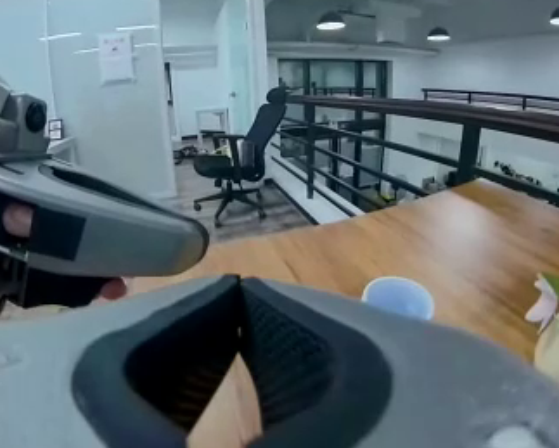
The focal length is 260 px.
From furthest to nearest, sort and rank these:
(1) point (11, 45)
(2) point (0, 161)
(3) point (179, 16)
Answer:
(3) point (179, 16)
(1) point (11, 45)
(2) point (0, 161)

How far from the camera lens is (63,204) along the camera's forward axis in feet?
0.27

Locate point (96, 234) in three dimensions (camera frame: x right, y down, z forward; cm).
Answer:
(-7.2, 0.8, 9.2)

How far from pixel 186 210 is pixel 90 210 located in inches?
95.91

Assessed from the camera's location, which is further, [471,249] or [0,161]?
[471,249]

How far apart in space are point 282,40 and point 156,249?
552.3cm

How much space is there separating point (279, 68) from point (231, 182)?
13.340 ft

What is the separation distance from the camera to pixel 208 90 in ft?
13.88

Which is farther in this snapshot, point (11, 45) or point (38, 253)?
point (11, 45)

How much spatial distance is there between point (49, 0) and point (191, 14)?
2.62 meters

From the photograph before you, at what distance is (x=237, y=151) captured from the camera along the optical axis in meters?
1.97

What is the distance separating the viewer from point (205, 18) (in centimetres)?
342.1

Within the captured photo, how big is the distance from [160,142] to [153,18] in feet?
4.06

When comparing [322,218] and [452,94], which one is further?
[452,94]

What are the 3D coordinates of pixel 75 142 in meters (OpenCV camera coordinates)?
(-1.985, -0.685, 2.003)

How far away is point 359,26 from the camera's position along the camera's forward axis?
166.96 inches

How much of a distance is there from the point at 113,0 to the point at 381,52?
592.1cm

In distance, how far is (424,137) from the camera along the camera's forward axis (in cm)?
597.6

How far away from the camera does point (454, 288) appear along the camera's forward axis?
412 mm

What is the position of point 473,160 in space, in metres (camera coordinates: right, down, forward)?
(0.754, -0.198, 0.904)

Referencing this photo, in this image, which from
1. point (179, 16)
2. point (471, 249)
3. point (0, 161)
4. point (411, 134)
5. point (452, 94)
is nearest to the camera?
point (0, 161)

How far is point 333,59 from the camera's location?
17.036ft

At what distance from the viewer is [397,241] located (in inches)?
21.19
